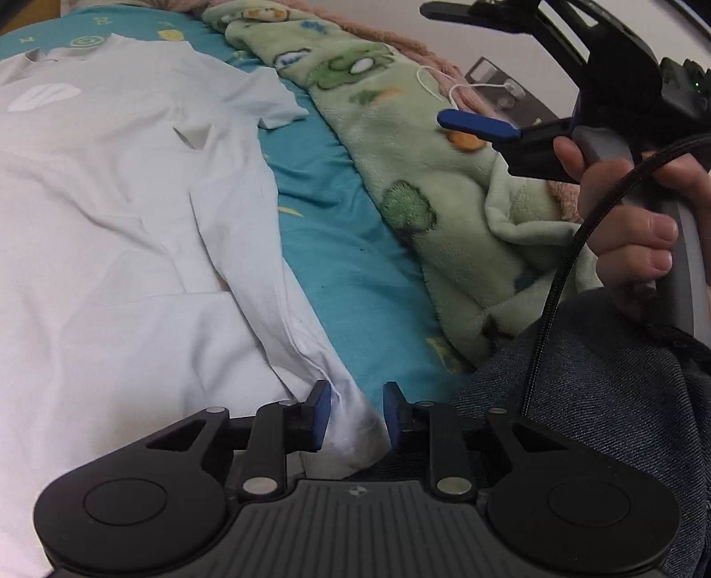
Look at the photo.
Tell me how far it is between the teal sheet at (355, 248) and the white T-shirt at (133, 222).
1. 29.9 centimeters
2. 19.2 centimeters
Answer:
2. 19.2 centimeters
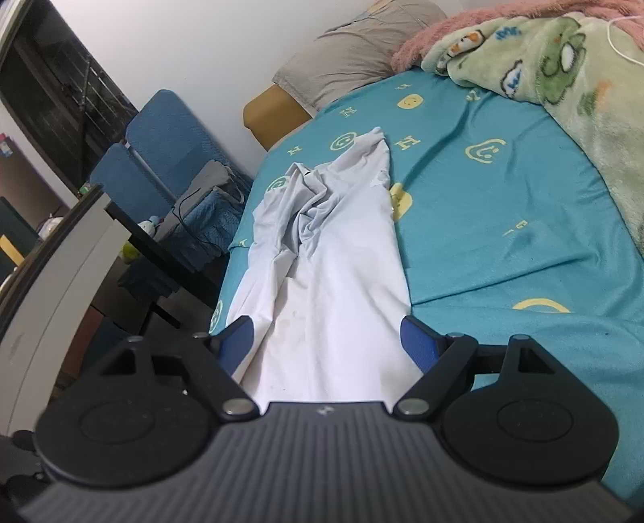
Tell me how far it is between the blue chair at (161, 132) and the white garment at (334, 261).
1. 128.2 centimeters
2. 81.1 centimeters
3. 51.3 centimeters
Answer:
1. 128.2 centimeters
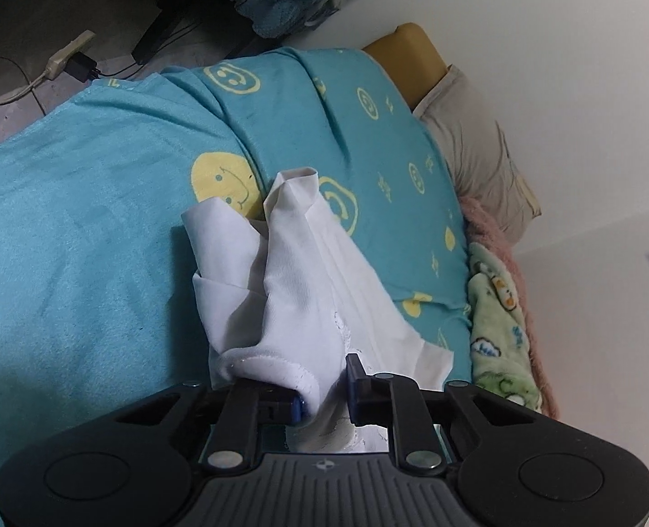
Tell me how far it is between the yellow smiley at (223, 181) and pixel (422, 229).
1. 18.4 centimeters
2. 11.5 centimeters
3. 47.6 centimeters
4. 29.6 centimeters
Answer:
3. 47.6 centimeters
